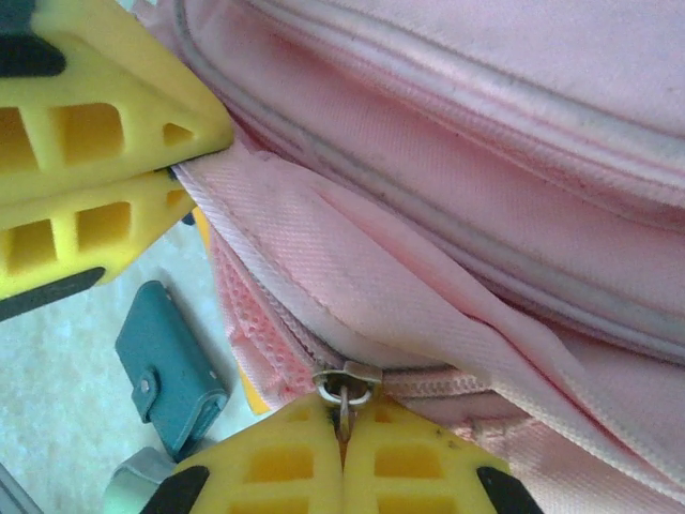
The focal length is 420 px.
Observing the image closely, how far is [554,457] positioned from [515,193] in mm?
52

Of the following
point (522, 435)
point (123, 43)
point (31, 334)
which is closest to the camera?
point (123, 43)

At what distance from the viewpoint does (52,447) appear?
397mm

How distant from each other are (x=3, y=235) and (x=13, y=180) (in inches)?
0.52

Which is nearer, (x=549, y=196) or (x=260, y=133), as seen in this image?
(x=549, y=196)

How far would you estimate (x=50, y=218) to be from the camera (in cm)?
7.2

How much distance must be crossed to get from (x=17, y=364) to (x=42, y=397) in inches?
2.71

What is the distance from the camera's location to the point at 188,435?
0.28 metres

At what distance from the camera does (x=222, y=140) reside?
0.275ft

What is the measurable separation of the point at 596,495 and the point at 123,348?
0.32 metres

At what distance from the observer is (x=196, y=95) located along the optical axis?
76 millimetres

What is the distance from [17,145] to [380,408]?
7.2cm

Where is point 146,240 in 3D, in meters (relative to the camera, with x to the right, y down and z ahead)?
(-0.041, -0.004, 0.088)

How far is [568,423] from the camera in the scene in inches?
2.71

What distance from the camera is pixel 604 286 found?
7.6 cm

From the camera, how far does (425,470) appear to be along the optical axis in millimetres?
65

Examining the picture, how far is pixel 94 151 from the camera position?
6.8 cm

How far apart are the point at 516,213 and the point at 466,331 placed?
2.6 centimetres

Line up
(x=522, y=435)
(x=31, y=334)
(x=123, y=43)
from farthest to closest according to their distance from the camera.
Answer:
(x=31, y=334)
(x=522, y=435)
(x=123, y=43)

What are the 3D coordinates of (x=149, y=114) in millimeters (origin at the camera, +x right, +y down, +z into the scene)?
(-32, -25, 69)

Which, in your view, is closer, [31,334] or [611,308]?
[611,308]

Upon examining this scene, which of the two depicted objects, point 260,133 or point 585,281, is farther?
point 260,133

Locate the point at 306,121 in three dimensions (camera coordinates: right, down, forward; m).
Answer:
(-0.008, -0.032, 0.096)
